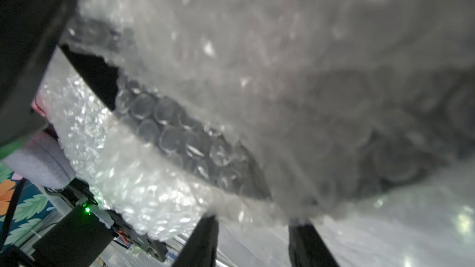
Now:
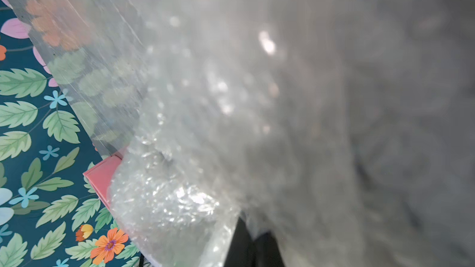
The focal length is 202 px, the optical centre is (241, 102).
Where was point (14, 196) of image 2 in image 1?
out of view
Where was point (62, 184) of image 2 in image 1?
out of view
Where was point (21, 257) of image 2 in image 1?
out of view
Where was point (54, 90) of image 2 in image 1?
out of view
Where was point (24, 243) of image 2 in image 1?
out of view
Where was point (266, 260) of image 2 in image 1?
on the gripper
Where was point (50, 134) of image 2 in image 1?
out of view
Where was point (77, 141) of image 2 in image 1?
out of view
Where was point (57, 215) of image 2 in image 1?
out of view
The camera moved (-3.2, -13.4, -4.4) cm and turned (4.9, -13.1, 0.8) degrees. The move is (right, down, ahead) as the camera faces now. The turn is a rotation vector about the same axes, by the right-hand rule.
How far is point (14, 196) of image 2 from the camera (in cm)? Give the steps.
In image 1: out of view, so can't triangulate
Depth by eye ≈ 38.2 cm
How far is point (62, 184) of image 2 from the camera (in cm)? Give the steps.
In image 1: out of view, so can't triangulate
Depth by eye ≈ 43.6 cm
